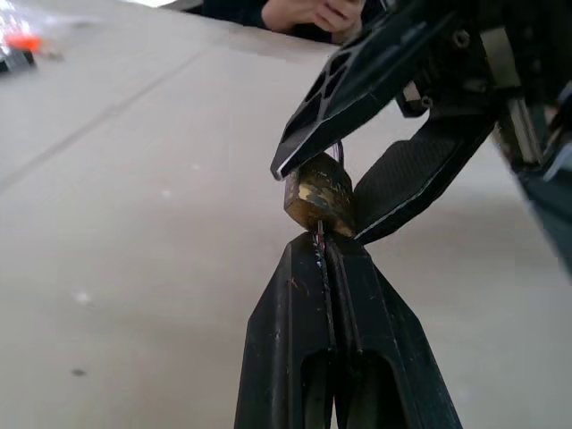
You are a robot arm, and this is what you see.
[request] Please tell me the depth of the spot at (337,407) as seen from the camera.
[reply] In camera coordinates, the spot at (337,407) has a depth of 0.062 meters.
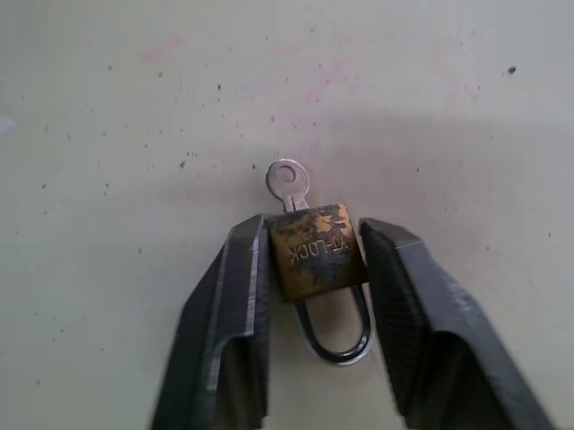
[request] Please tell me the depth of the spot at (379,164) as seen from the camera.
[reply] In camera coordinates, the spot at (379,164) has a depth of 0.119 meters.
